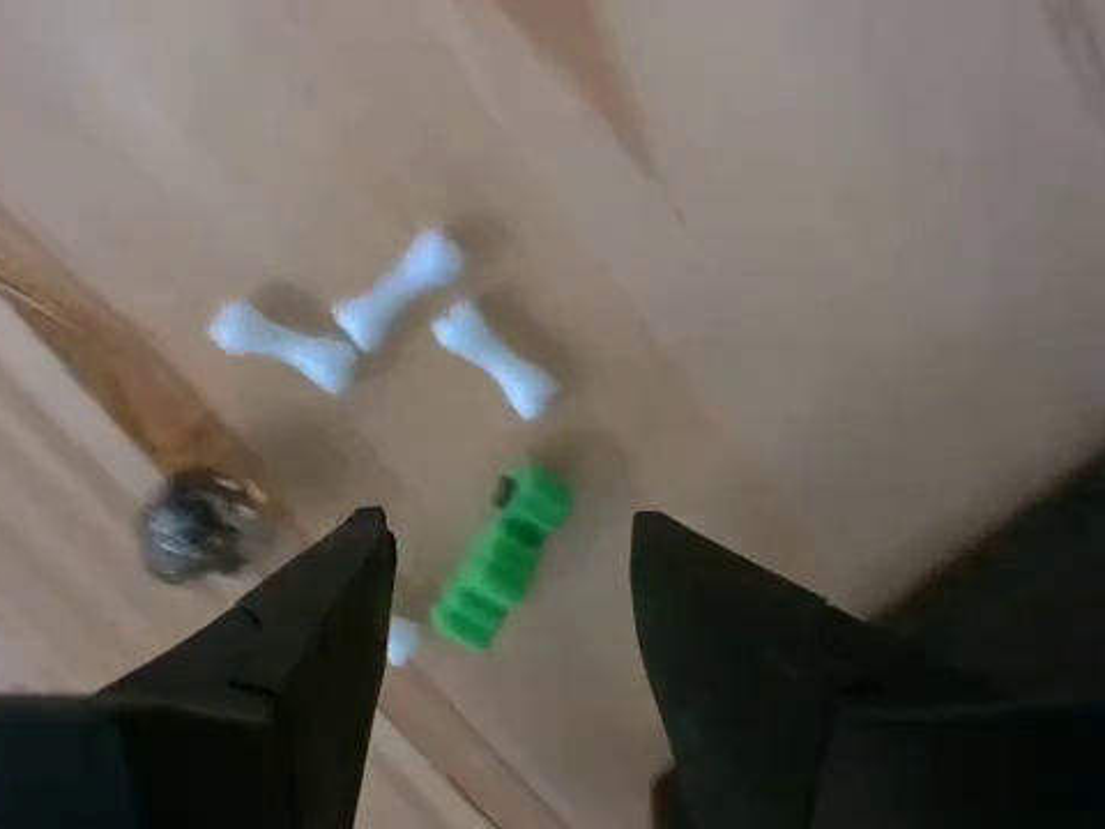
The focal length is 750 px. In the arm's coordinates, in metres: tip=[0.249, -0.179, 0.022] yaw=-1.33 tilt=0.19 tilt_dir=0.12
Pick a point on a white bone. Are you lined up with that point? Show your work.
White bone: at (245, 332)
Going straight down, the gripper lands at: (502, 495)
Offset right in the picture ~ -0.047 m
Offset up in the picture ~ 0.031 m
Picture right, in the arm's axes = (cos(yaw), sin(yaw)) = (cos(-1.33), sin(-1.33)) = (0.238, -0.971)
Picture up, in the arm's axes = (-sin(yaw), cos(yaw)) = (0.971, 0.238)
Move = offset right * picture right + offset up * picture up = -0.047 * (0.238, -0.971) + 0.031 * (0.971, 0.238) = (0.019, 0.053) m
New position = tip + move = (0.249, -0.179) + (0.019, 0.053) = (0.268, -0.126) m
Length of the move = sqrt(0.019**2 + 0.053**2) = 0.056 m
Lined up (within 0.02 m)? 0.056 >= 0.02, so no
